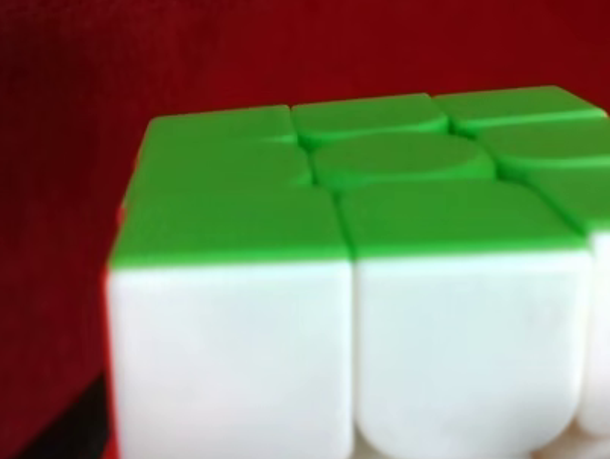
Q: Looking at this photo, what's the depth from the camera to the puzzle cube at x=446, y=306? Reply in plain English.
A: By my estimate, the puzzle cube at x=446, y=306 is 2.7 inches from the camera.
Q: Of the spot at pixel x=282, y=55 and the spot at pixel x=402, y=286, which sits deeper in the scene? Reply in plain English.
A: Of the spot at pixel x=282, y=55 and the spot at pixel x=402, y=286, the more distant from the viewpoint is the spot at pixel x=282, y=55.
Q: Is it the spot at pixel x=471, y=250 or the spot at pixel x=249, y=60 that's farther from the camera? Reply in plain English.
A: In terms of distance to the camera, between the spot at pixel x=471, y=250 and the spot at pixel x=249, y=60 the larger belongs to the spot at pixel x=249, y=60.
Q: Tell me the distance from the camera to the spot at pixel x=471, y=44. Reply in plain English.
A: The camera is separated from the spot at pixel x=471, y=44 by 9.4 inches.
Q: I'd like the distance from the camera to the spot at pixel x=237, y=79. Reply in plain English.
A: The distance between the lens and the spot at pixel x=237, y=79 is 9.4 inches.
